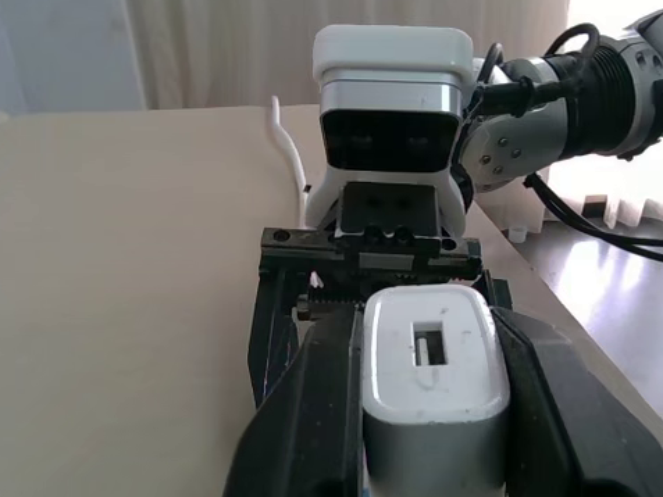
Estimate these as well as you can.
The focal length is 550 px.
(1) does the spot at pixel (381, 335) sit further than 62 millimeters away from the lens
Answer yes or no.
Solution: yes
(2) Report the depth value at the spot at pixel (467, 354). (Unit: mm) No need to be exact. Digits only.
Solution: 82
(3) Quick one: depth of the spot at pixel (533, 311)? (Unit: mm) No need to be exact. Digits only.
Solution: 269
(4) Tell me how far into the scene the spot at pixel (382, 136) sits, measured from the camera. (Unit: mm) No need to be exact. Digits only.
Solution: 173
